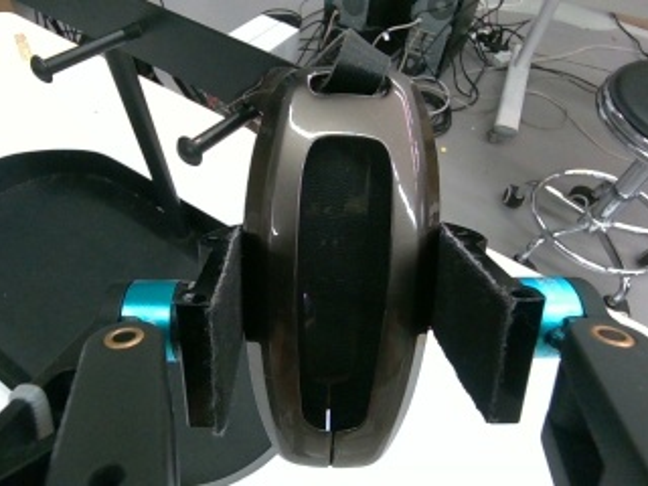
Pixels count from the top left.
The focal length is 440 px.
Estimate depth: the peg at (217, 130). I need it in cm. That's 9.9 centimetres.
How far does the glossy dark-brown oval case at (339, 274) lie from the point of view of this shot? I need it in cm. Around 9.5 centimetres.
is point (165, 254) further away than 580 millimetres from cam no
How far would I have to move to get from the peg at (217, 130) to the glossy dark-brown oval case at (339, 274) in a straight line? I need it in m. Roughly 0.043 metres in a straight line.
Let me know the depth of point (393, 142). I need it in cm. The depth is 9.2 centimetres.
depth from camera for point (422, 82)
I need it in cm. 161.5 centimetres or so.
